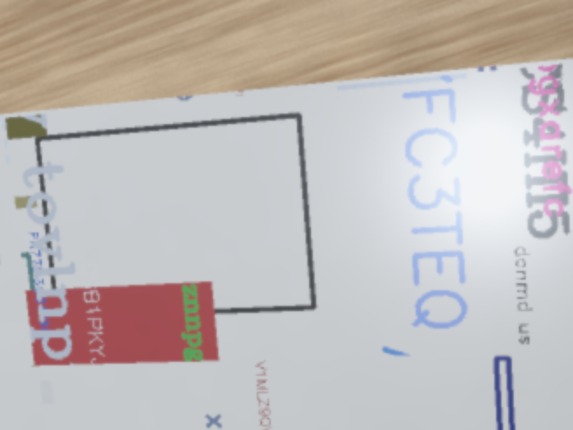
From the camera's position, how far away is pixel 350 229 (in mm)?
269

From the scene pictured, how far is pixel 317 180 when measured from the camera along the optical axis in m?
0.27

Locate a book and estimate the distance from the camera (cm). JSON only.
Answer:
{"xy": [448, 327], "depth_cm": 26.7}

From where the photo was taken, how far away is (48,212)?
0.933ft

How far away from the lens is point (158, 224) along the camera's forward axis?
0.914ft
